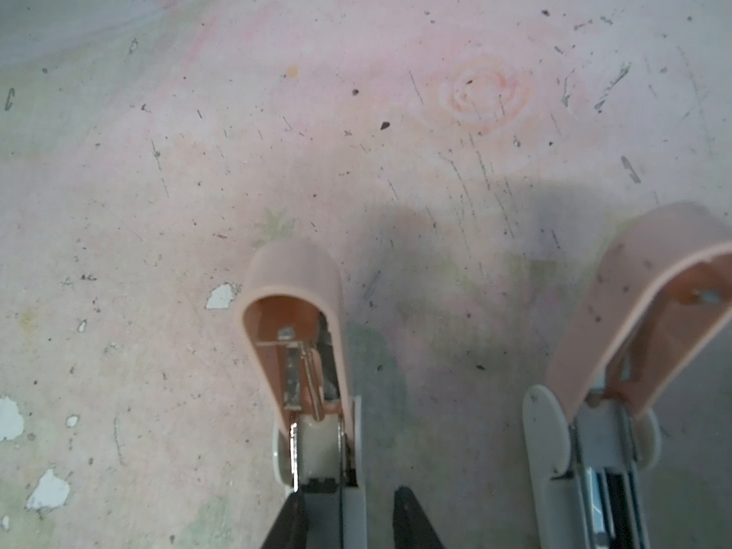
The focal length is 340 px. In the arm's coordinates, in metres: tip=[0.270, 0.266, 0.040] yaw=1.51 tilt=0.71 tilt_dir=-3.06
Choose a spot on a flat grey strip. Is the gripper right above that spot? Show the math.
Flat grey strip: pixel (324, 539)
Going straight down, the gripper lands at: (345, 500)
Error right in the image ≈ -0.005 m
Error up in the image ≈ -0.009 m
Image right, in the arm's axes = (cos(yaw), sin(yaw)) = (cos(1.51), sin(1.51)) = (0.061, 0.998)
Image up, in the arm's axes = (-sin(yaw), cos(yaw)) = (-0.998, 0.061)
Move = error right · image right + error up · image up = -0.005 · (0.061, 0.998) + (-0.009) · (-0.998, 0.061) = (0.009, -0.006) m
New position = tip + move = (0.270, 0.266) + (0.009, -0.006) = (0.279, 0.260) m
Length of the move = √(0.009² + (-0.006)²) = 0.011 m
Lined up (within 0.02 m)? 0.011 < 0.02, so yes
